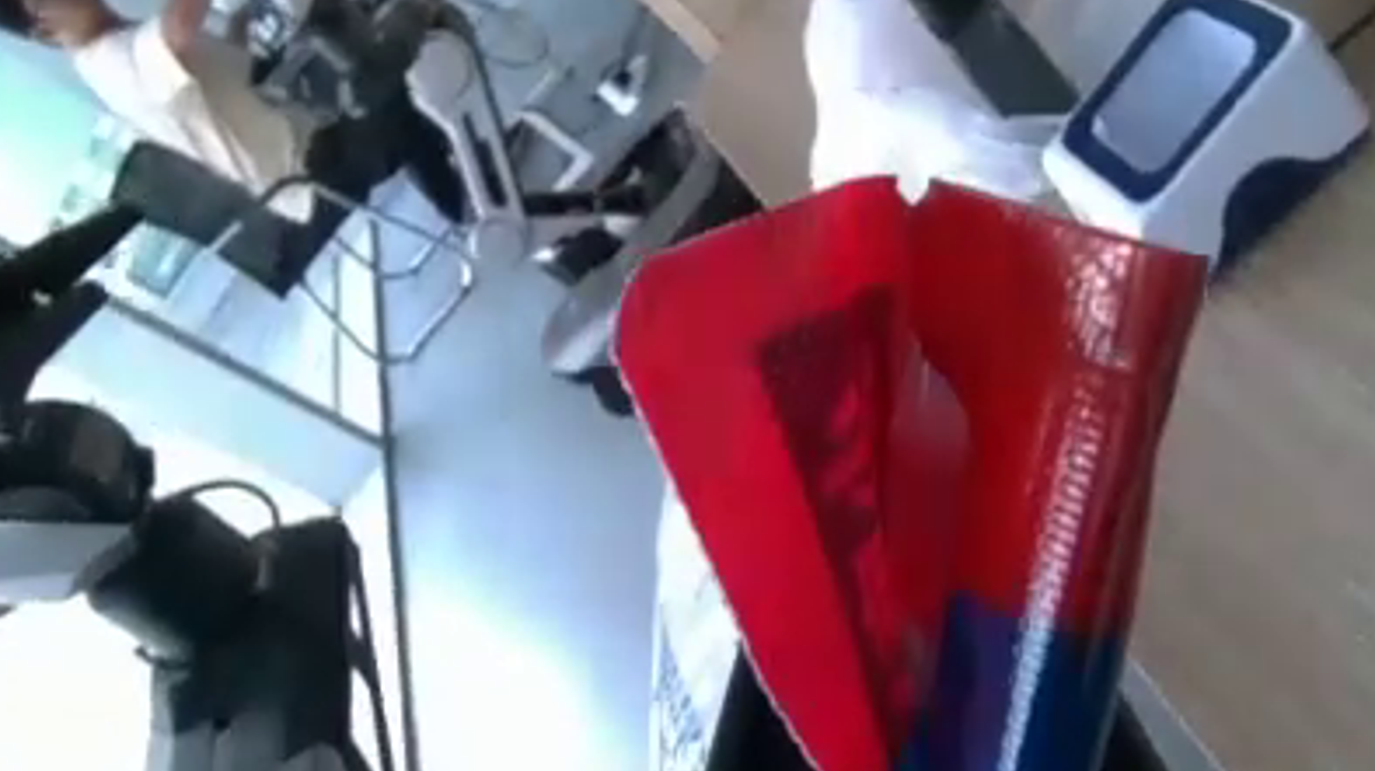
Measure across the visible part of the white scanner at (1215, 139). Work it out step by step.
Real size ≈ 10.4 cm
Edges: (1117, 60), (1296, 204)
Size in pixels = √((1296 − 1117)² + (204 − 60)²) = 230 px
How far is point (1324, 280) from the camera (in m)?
0.47
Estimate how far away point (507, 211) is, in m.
2.13
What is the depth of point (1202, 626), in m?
0.44
